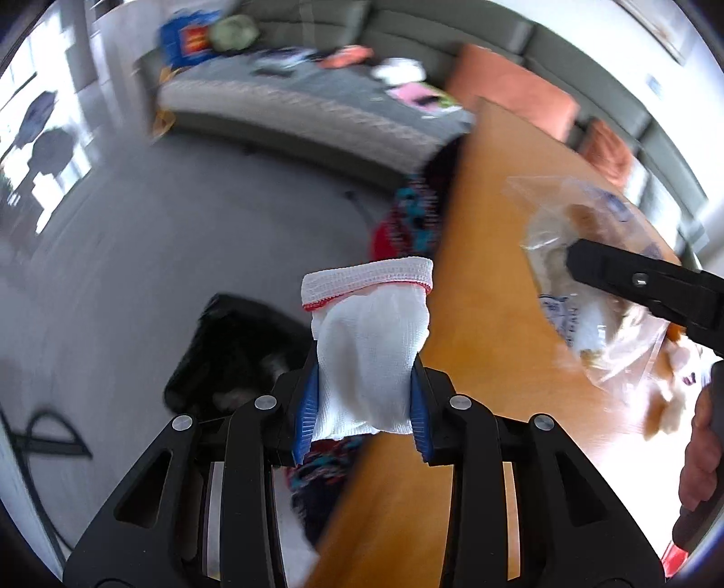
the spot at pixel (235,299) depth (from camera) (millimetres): 656
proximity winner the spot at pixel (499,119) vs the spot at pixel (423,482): spot at pixel (423,482)
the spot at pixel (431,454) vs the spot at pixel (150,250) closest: spot at pixel (431,454)
